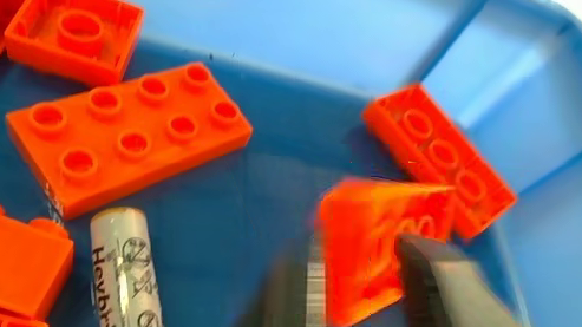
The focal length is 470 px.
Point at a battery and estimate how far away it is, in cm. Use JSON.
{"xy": [125, 290], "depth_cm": 11.0}
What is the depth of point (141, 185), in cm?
13.4
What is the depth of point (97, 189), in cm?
12.4
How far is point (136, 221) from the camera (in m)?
0.119
